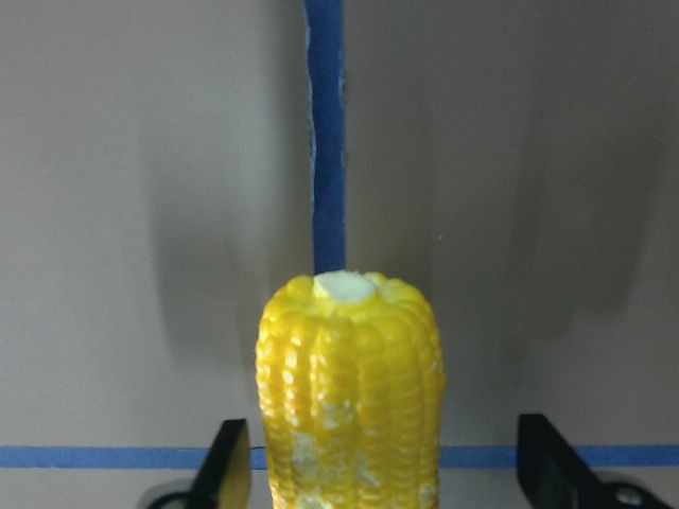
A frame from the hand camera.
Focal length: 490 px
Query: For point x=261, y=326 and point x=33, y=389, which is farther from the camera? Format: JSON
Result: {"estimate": "point x=33, y=389"}
